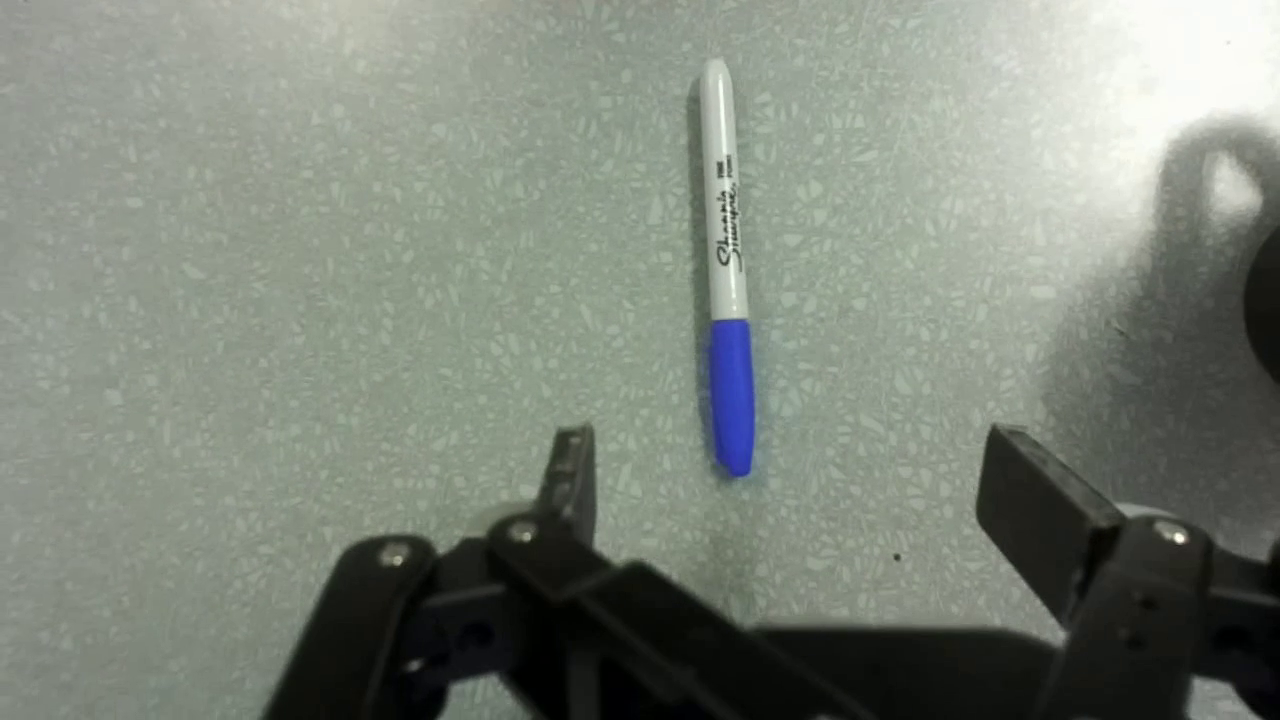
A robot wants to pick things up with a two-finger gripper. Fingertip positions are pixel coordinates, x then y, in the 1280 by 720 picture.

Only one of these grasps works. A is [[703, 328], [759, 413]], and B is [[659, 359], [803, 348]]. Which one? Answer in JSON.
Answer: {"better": "B", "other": "slips"}

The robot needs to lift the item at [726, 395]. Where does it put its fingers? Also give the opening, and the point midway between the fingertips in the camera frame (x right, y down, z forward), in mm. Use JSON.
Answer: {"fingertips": [[680, 372], [782, 369]], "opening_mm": 35, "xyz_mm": [30, 3, 253]}

